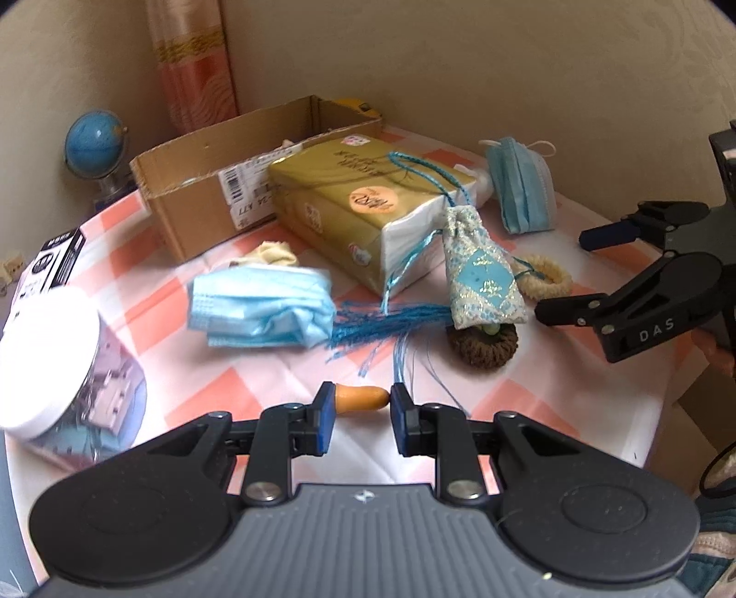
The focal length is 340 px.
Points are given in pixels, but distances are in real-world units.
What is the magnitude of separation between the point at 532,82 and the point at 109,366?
0.444 metres

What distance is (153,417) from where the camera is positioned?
0.564ft

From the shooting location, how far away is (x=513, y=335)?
0.183m

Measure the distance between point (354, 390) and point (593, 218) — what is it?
306 millimetres

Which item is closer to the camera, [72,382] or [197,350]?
[72,382]

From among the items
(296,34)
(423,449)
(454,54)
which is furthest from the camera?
(296,34)

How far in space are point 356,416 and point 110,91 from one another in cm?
125.5

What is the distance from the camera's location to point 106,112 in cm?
67.0

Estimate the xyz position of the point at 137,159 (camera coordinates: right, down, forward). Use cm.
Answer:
(-23.6, -15.6, 27.6)

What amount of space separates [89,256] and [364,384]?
0.338m

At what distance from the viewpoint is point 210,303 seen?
16.2cm

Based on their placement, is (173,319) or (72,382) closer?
(72,382)

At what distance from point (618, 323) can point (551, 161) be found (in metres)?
0.266

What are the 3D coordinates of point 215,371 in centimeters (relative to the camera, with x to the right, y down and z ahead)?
(-8.9, 3.8, 19.2)

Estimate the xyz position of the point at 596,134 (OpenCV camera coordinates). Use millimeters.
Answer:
(240, -180, 258)

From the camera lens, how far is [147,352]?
0.667 ft

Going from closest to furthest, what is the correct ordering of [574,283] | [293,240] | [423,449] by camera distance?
1. [423,449]
2. [574,283]
3. [293,240]

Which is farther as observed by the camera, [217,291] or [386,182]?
[386,182]

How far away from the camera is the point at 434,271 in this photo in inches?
9.48

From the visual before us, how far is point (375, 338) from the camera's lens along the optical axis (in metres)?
0.203

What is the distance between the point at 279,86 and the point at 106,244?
50.7 cm

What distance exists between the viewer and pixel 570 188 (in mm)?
318

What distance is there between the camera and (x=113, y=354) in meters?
0.158
